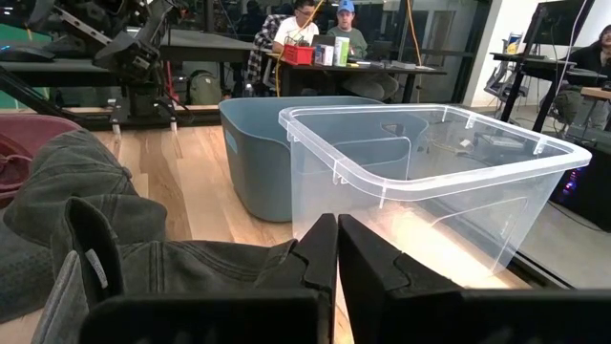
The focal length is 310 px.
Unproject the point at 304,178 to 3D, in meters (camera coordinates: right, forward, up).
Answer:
(-0.007, 0.290, -0.005)

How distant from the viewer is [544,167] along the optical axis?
0.239 metres

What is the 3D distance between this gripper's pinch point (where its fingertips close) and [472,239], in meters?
0.221

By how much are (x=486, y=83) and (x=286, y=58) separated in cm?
333.1

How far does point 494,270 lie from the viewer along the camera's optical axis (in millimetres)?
335

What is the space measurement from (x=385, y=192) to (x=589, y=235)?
8.583 feet

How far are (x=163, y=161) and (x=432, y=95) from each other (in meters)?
4.892

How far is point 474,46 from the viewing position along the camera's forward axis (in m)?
4.540

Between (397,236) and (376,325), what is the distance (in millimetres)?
165

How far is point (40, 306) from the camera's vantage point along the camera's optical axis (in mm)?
250

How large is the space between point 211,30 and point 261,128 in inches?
56.12

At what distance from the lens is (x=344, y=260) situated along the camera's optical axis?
0.290ft

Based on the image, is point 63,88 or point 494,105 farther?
point 494,105

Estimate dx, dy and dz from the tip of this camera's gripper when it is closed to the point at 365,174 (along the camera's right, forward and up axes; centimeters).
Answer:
(2.3, 8.3, 1.7)

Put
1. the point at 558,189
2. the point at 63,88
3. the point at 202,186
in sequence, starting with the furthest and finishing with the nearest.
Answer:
the point at 558,189 → the point at 63,88 → the point at 202,186

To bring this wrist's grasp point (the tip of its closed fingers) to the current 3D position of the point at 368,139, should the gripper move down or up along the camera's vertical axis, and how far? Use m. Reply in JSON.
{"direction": "up", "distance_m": 0.057}

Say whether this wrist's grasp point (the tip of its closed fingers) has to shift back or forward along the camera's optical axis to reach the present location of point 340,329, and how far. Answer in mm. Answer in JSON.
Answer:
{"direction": "forward", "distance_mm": 150}

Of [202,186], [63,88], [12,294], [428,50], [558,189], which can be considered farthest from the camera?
[428,50]

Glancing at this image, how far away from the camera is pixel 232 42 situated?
121.2 cm

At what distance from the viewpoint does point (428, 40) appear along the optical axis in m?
4.228

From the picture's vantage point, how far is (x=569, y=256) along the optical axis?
179.5 centimetres

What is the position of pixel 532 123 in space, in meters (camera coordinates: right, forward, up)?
(2.504, 3.475, 0.554)

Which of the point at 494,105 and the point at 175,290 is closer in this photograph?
the point at 175,290

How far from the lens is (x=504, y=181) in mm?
218

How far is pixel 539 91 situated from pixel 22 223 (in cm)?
442.2

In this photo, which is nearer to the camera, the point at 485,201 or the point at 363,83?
the point at 485,201

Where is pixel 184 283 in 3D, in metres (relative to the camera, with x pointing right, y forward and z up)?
(-0.113, 0.274, -0.099)
